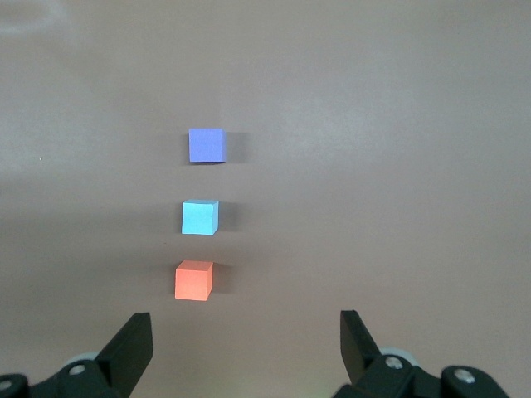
(1) Can you tell me if the blue block @ <207, 141> is too wide for a gripper that opens to 0.1 m?
Solution: no
(2) The orange block @ <192, 274> is the goal: which vertical direction on screen gets the blue block @ <207, 141> there?
Solution: down
(3) Quick check: is the orange block @ <192, 274> less than 0.17 m wide?
Solution: yes
(4) Image-space vertical direction needed to move the blue block @ <207, 141> onto the sky-blue block @ <200, 213>: up or down?
Solution: down
